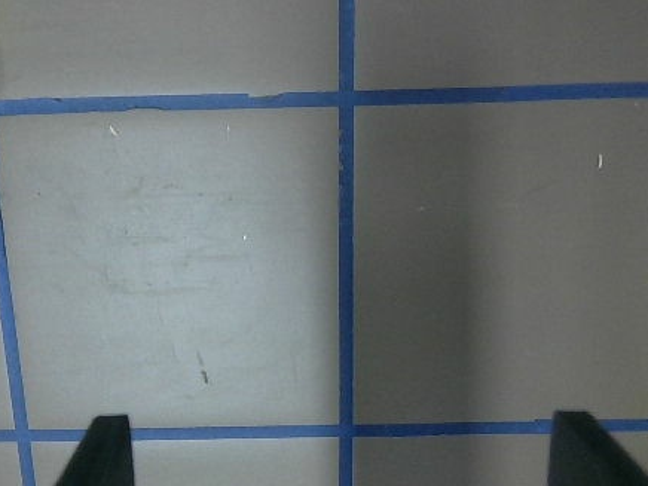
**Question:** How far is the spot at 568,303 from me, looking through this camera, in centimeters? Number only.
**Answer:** 49.2

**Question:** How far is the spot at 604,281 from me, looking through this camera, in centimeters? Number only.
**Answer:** 48.9

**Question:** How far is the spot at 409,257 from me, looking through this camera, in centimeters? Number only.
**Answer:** 48.0

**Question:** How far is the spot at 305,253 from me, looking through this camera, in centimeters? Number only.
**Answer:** 47.7

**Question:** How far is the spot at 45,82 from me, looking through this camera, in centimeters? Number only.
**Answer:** 44.5

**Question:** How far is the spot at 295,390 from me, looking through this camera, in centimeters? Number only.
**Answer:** 49.9

